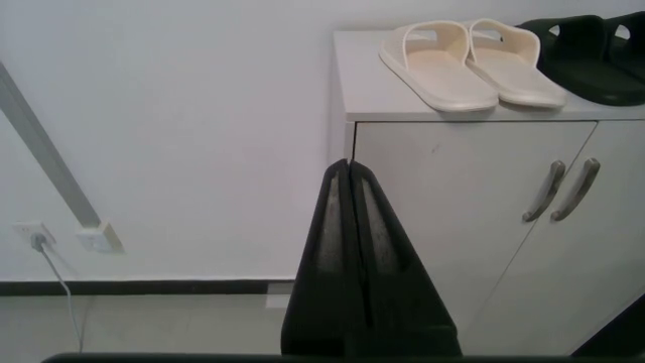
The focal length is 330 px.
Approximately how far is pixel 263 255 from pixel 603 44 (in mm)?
685

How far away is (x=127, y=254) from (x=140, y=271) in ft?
0.214

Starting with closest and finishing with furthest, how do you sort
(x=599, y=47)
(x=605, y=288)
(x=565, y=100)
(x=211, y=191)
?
(x=565, y=100) → (x=599, y=47) → (x=605, y=288) → (x=211, y=191)

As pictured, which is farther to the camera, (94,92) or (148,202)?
(148,202)

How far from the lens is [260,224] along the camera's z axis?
2.311ft

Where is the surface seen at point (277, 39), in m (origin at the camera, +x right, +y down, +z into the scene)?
(-0.062, -0.209, 0.473)

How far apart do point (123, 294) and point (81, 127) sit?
0.492 meters

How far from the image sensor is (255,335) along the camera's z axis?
791 millimetres

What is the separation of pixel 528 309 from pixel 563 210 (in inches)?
9.24

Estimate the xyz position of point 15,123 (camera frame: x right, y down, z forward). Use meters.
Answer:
(-0.483, -0.099, 0.521)

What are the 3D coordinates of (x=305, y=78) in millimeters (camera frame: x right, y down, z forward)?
(-23, -164, 505)

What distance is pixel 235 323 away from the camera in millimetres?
809

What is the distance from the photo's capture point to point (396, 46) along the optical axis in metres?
0.320

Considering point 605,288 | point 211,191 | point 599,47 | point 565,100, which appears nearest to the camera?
point 565,100

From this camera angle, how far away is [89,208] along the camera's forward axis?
657mm

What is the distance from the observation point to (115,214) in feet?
2.209

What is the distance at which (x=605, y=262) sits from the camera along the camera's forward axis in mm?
431

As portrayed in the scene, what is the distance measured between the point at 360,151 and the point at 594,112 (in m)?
0.205

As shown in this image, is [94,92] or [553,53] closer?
[553,53]

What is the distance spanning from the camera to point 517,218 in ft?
1.194

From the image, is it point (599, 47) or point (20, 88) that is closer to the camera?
point (599, 47)

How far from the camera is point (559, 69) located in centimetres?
32.4

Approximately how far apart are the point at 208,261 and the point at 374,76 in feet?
2.072
